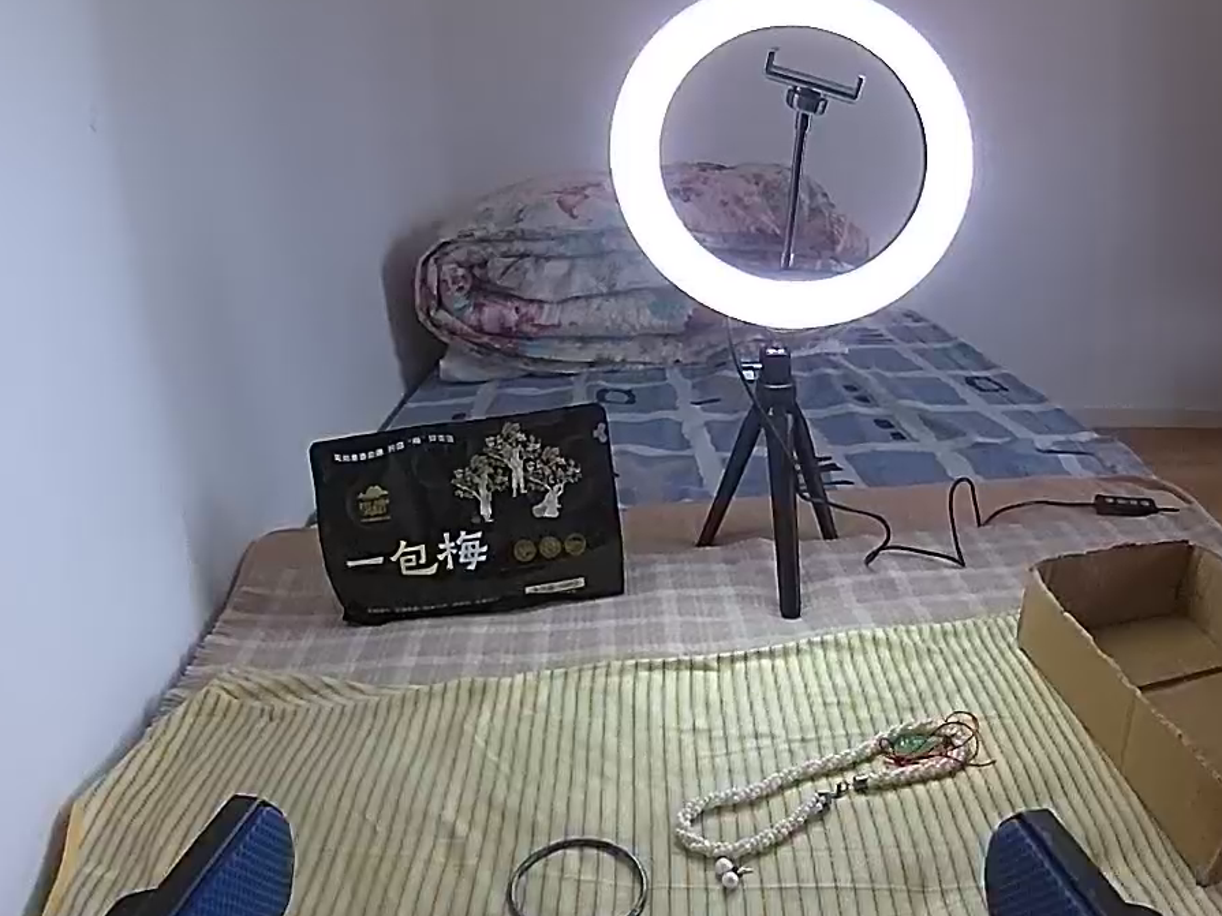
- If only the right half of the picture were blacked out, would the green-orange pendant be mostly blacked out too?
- yes
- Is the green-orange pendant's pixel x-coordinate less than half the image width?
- no
